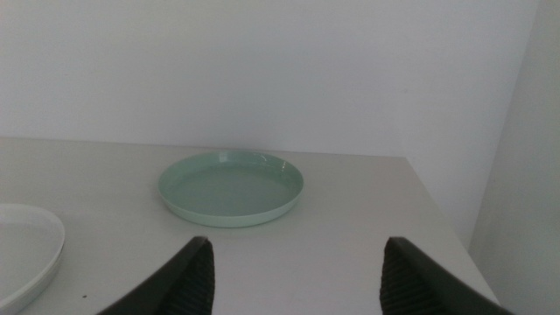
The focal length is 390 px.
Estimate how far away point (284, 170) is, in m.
0.560
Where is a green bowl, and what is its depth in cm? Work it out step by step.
Position in the image: (230, 188)
Edge pixels: (158, 189), (301, 189)
Span in the image = 301 - 158 = 143 px
True span ≈ 18.1 cm
Distance = focal length · true span / span in the image = 390 · 18.1 / 143 = 49.4 cm
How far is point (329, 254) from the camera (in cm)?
40.6
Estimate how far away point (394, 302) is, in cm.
10.8
